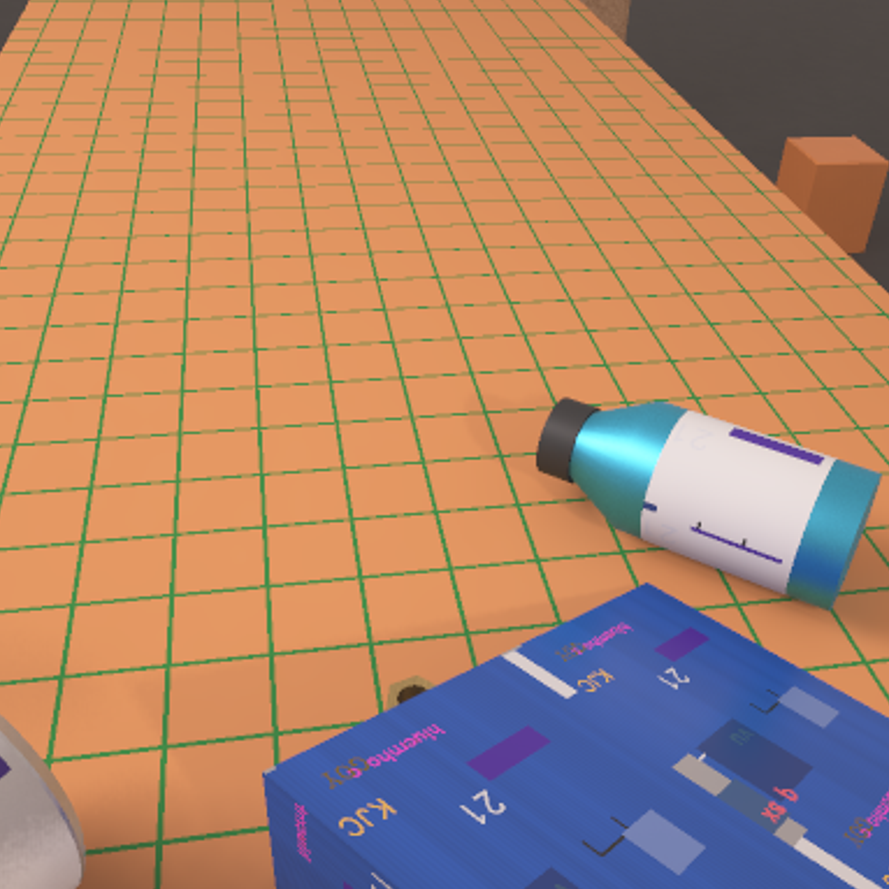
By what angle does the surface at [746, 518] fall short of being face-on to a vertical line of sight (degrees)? 64°
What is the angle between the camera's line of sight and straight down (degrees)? 54°
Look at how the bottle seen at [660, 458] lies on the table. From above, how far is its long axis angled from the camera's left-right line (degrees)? 31°
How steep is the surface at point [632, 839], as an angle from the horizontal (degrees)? 19°
